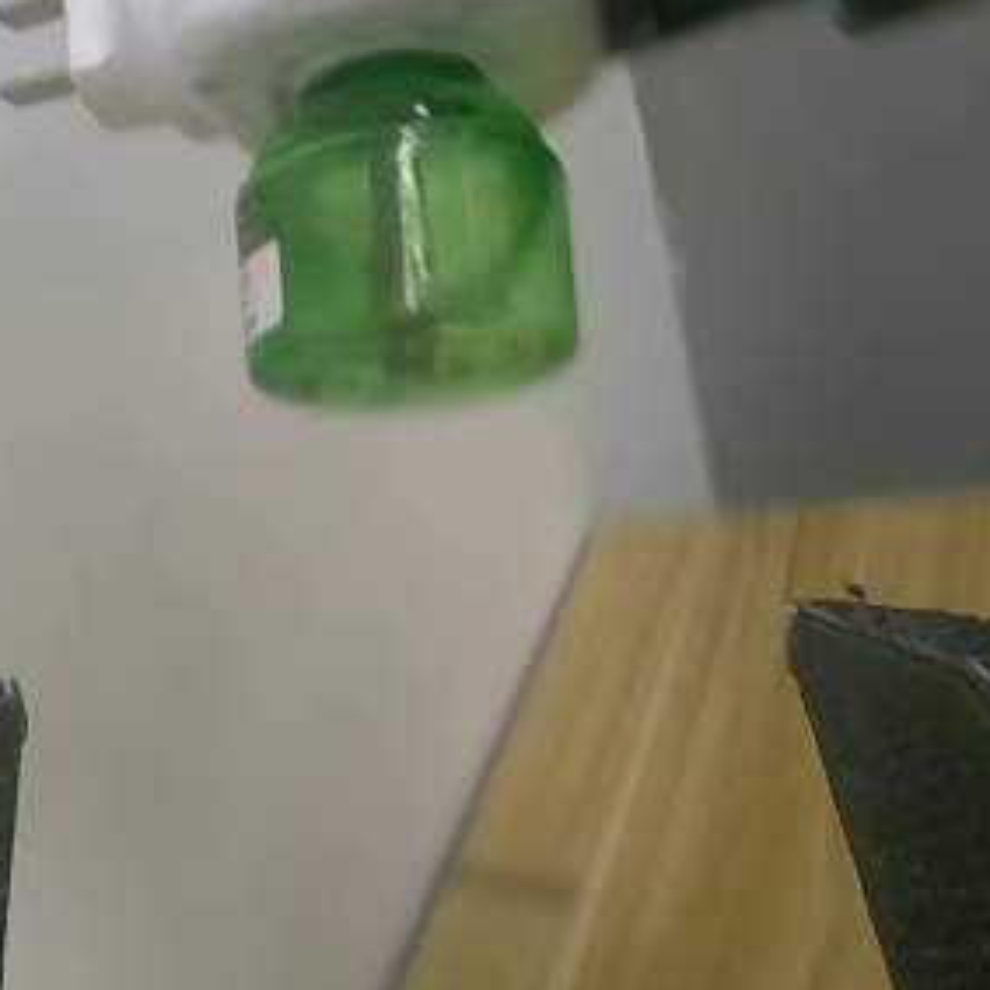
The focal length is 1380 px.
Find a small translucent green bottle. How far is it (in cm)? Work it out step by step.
Location: (407, 257)
Opposite edges: (391, 57), (417, 403)
Size in the image = √((417 - 391)² + (403 - 57)²) = 347 px
Real size ≈ 3.9 cm
Depth = focal length × real size / size in the image = 1380 × 3.9 / 347 = 15.5 cm
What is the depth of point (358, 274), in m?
0.15
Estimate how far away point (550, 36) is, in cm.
15.7
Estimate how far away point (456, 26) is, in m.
0.15
